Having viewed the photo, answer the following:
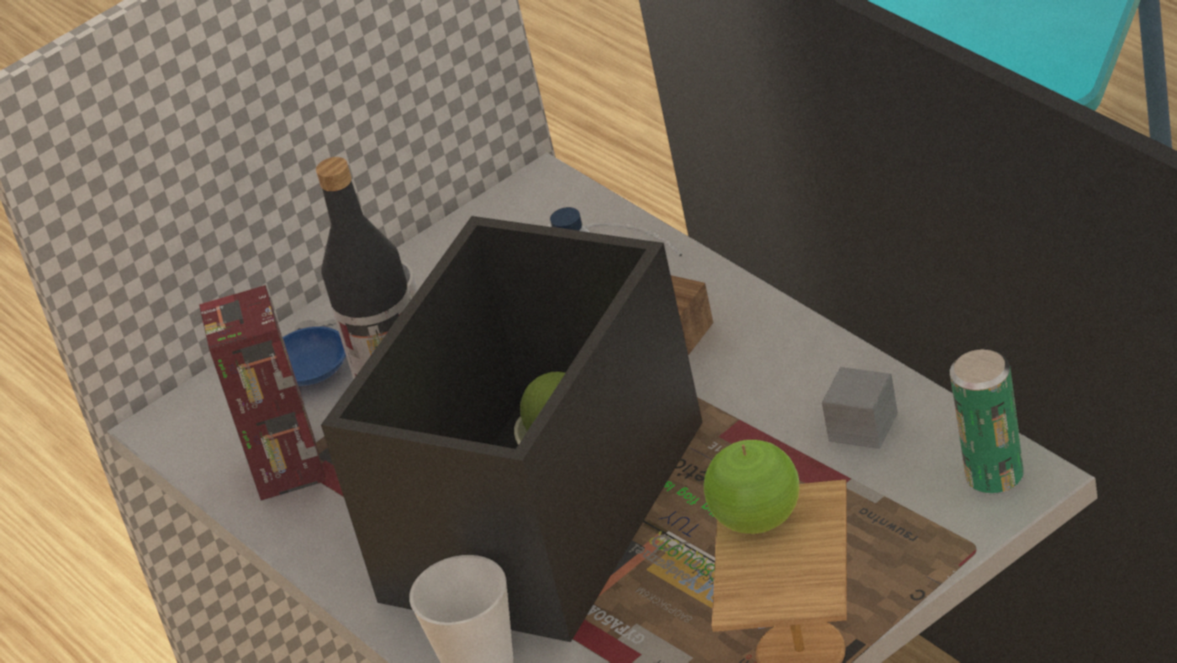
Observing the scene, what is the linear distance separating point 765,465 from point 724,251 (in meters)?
0.932

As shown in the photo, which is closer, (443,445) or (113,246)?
(443,445)

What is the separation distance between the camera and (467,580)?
9.118 ft

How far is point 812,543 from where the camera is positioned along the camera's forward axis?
104.42 inches

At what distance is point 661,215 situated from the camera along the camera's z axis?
4381 mm

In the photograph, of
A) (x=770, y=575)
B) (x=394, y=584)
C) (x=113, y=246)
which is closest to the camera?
(x=770, y=575)

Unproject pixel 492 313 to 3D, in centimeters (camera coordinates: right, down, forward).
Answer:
(-9.1, -1.7, 298.0)

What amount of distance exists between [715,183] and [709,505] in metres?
0.874

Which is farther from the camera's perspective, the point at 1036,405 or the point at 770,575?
the point at 1036,405

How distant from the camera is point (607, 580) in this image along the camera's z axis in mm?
2847

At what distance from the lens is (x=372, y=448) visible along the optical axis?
2736 mm

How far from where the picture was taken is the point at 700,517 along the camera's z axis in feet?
9.483

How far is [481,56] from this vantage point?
3269 mm

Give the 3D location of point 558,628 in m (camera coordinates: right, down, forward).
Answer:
(-0.027, 0.263, 2.790)

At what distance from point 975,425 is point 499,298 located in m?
0.484

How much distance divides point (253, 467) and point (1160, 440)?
873mm

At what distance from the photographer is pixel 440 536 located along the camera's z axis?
277.6 centimetres
